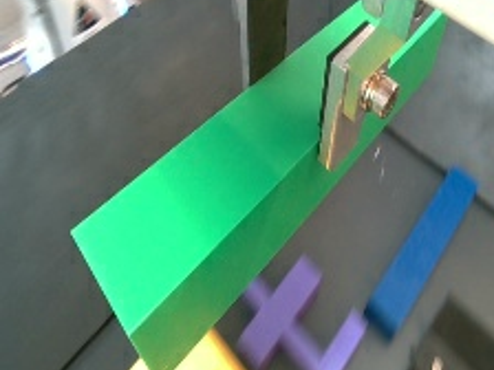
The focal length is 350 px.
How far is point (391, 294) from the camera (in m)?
0.378
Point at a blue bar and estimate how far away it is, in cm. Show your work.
Position in the image: (404, 280)
Edge pixels: (378, 326), (464, 175)
Apparent size = sqrt((464 - 378)^2 + (326 - 175)^2) = 174 px
Actual size ≈ 19.8 cm
Distance from the camera = focal length * actual size / apparent size = 350 * 19.8 / 174 = 39.8 cm
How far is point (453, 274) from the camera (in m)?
0.429
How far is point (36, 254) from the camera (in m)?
0.353
